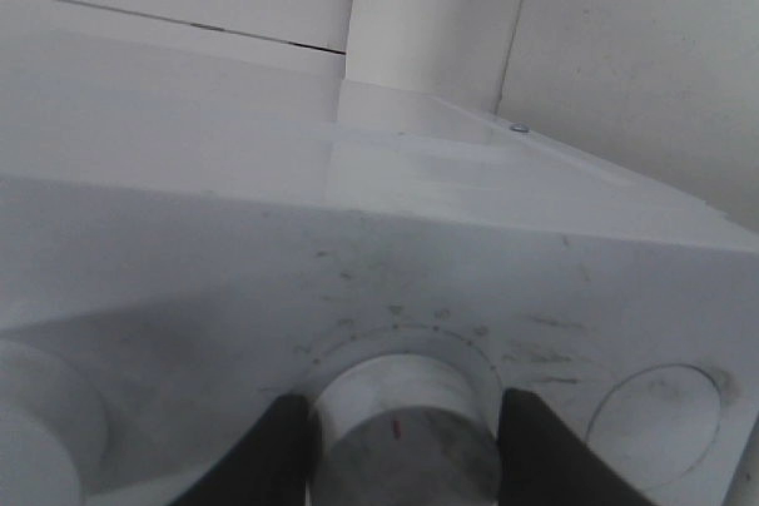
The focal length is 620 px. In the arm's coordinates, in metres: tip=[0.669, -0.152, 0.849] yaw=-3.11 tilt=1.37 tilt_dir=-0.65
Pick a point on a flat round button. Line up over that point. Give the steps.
Flat round button: pixel (654, 425)
Spot straight below the gripper: (401, 439)
Gap right in the image: about -0.011 m (as if seen from straight overhead; perspective puts the point's pixel right of the landing spot)
Gap up in the image: about 0.004 m
Image right, in the arm's axes = (cos(yaw), sin(yaw)) = (cos(-3.11), sin(-3.11)) = (-1.000, -0.032)
Image up, in the arm's axes = (-sin(yaw), cos(yaw)) = (0.032, -1.000)
Move = gap right * image right + gap up * image up = -0.011 * (-1.000, -0.032) + 0.004 * (0.032, -1.000) = (0.011, -0.004) m
New position = tip + move = (0.669, -0.152) + (0.011, -0.004) = (0.680, -0.156) m
Distance to move = sqrt(0.011^2 + (-0.004)^2) = 0.012 m
Already lined up (within 0.02 m)? 0.012 < 0.02, so yes
